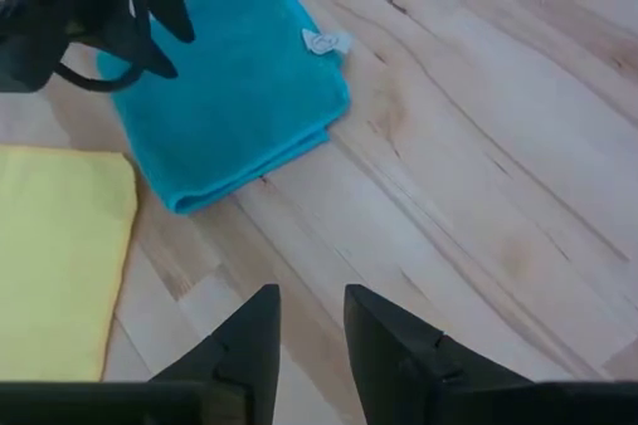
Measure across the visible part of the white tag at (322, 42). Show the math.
Physical span: about 3.3 cm
Edge pixels: (305, 41), (350, 44)
Apparent span = sqrt((350 - 305)^2 + (44 - 41)^2) = 45 px
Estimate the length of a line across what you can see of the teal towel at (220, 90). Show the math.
Physical span: about 14.4 cm
Edge pixels: (129, 140), (304, 45)
Apparent span = sqrt((304 - 129)^2 + (140 - 45)^2) = 199 px
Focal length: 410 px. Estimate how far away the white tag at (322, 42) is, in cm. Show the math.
Depth = focal length * physical span / apparent span = 410 * 3.3 / 45 = 30.1 cm
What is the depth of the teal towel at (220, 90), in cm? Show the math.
Depth = focal length * physical span / apparent span = 410 * 14.4 / 199 = 29.7 cm
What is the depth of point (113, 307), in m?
0.30
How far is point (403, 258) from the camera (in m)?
0.25
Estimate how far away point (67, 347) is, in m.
0.30
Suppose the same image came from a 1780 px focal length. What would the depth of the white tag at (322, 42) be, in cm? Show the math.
Depth = focal length * physical span / apparent span = 1780 * 3.3 / 45 = 130.5 cm
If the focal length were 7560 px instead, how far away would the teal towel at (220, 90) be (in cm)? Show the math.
Depth = focal length * physical span / apparent span = 7560 * 14.4 / 199 = 547.1 cm
